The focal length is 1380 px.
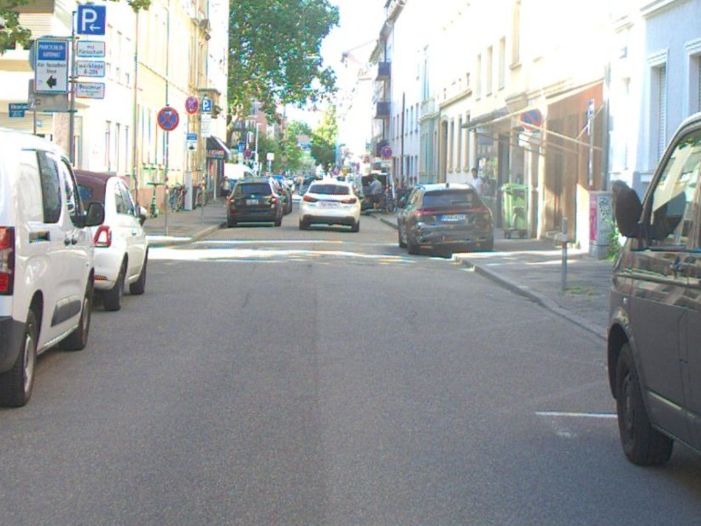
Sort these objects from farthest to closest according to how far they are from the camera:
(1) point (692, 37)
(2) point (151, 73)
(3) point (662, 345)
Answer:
(2) point (151, 73)
(1) point (692, 37)
(3) point (662, 345)

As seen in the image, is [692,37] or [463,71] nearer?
[692,37]

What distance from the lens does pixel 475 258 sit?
26.7 meters

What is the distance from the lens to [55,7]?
33.2 meters

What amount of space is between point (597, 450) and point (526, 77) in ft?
97.5

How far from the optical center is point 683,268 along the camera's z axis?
22.3ft

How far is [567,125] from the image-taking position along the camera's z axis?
103ft

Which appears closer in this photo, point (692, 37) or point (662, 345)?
point (662, 345)

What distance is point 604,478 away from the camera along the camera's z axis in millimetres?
7383

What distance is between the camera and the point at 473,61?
162 feet

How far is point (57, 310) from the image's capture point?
10.2m

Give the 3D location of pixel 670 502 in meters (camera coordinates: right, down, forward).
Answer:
(1.59, 1.13, 6.90)

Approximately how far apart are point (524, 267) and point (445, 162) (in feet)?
123

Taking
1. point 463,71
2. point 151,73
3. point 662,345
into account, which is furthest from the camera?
point 463,71

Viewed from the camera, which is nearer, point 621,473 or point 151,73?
point 621,473

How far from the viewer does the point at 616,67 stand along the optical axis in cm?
2653

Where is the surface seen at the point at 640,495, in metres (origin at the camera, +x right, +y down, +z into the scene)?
(1.46, 1.12, 7.03)

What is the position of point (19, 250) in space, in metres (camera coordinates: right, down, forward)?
(-2.09, -0.08, 8.72)

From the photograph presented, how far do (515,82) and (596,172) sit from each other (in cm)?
946

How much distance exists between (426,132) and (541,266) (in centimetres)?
4366

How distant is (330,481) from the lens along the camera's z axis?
23.2 ft

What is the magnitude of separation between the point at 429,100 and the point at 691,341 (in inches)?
2328

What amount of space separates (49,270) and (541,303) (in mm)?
10035
